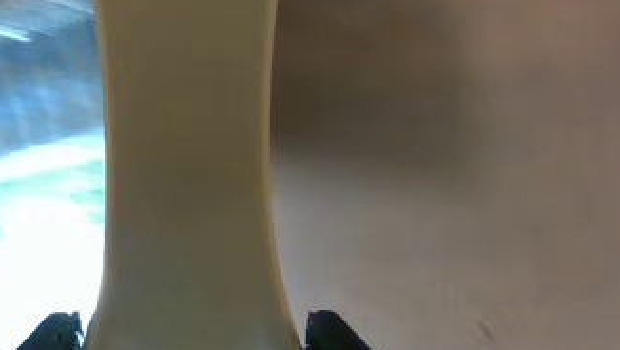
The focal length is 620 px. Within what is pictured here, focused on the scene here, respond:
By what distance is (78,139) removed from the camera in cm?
20.7

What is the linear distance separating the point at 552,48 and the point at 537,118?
0.02m

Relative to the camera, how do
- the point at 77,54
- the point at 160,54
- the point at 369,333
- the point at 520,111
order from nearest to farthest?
the point at 160,54, the point at 77,54, the point at 520,111, the point at 369,333

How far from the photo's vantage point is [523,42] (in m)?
0.22

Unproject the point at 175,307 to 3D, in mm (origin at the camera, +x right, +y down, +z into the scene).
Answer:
(-17, 17, 79)

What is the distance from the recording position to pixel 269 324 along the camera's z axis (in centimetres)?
8.2

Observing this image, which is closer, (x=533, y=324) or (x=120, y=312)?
(x=120, y=312)

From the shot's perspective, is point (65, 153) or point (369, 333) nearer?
point (65, 153)

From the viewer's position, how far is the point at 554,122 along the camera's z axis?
228 mm

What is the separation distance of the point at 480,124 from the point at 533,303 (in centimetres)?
7.3

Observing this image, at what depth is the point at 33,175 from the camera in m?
0.21

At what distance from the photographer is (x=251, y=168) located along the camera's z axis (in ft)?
0.26

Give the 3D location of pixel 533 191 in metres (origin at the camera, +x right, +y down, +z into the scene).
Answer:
(0.076, 0.005, 0.236)

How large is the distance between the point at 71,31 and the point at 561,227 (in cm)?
18.5

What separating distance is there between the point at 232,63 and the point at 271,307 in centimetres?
3.2

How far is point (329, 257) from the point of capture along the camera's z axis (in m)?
0.23

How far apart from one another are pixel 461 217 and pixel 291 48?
0.284 ft

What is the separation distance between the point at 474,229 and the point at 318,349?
0.16m

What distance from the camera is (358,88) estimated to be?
0.21m

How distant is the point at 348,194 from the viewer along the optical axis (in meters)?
0.23

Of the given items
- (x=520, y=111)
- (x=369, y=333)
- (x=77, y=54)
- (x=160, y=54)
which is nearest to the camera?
(x=160, y=54)

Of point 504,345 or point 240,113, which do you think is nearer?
point 240,113

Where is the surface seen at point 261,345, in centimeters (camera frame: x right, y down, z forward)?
(-0.7, 2.2, 8.2)
